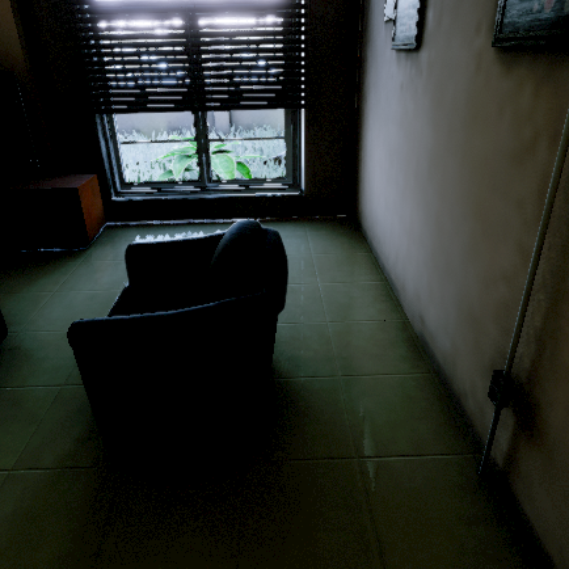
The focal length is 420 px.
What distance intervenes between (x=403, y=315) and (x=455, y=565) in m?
1.50

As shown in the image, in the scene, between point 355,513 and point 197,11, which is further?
point 197,11

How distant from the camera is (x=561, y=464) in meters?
1.40

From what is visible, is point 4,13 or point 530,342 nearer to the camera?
point 530,342

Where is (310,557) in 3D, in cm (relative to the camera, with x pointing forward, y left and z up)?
(159, -9, -94)

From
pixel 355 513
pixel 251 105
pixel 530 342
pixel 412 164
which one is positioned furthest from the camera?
pixel 251 105

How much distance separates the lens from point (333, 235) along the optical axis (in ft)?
13.1

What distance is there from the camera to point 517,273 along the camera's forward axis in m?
1.53

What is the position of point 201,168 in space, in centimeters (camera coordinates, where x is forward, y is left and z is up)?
(414, 85, 120)

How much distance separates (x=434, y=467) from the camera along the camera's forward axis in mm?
1890

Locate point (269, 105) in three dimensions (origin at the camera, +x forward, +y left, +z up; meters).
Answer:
(3.79, 0.14, 1.71)

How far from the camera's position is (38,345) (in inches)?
103

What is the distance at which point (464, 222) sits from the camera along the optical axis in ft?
6.24

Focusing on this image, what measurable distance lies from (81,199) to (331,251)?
7.32 feet

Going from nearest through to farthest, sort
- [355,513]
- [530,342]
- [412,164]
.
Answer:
1. [530,342]
2. [355,513]
3. [412,164]

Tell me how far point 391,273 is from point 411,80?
134 centimetres

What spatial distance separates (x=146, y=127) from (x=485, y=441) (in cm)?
999

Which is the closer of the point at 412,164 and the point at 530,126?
the point at 530,126

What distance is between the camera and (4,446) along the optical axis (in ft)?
6.54

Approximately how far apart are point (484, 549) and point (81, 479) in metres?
1.58

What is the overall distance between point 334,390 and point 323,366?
19cm

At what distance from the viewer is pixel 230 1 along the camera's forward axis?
3.40 m

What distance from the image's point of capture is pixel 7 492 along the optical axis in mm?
1806
